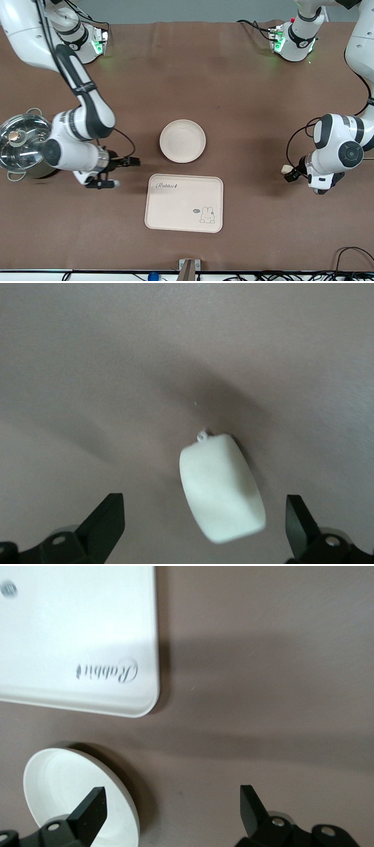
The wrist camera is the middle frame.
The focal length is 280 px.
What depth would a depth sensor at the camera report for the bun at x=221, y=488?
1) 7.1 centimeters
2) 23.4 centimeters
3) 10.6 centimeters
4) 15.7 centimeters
4
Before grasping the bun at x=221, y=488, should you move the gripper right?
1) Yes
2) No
1
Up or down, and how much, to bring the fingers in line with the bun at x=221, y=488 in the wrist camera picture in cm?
Up 1.6 centimeters
